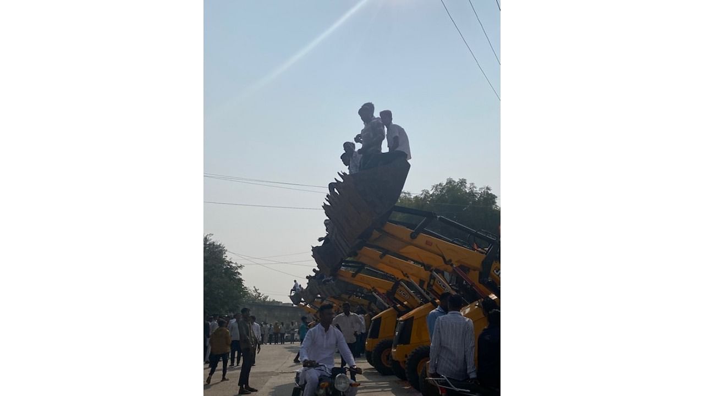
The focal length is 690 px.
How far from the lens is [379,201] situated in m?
8.27

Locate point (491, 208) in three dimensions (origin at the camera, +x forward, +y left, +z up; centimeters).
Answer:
(1695, -344, -25)

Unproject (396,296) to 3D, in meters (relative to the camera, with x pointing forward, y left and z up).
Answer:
(13.05, -0.84, -1.87)

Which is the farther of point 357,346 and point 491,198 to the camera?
point 357,346

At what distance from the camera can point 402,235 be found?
9.05 metres

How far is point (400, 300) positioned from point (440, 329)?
21.5ft

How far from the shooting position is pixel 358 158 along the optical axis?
851 centimetres

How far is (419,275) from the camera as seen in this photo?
35.1ft

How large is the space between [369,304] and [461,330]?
1387 centimetres

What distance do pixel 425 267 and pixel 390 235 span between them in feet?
3.15

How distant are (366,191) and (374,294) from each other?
6.69 meters

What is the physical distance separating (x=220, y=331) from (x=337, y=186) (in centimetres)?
467

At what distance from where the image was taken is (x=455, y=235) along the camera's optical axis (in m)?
10.8

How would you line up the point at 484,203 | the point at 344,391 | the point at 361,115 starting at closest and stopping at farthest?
the point at 344,391 → the point at 361,115 → the point at 484,203

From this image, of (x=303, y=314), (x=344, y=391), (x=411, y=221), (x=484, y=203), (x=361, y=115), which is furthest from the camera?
(x=303, y=314)

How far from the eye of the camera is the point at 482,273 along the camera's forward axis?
28.9 feet

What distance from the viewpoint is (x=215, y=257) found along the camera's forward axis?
49.9 feet

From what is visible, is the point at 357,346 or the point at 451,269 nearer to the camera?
the point at 451,269

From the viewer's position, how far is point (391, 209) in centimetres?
845

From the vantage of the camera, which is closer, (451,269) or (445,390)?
(445,390)

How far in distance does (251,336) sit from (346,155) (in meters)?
4.11

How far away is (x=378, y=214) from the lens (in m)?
8.47

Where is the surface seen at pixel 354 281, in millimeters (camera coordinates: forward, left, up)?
(13414, -48, -1632)
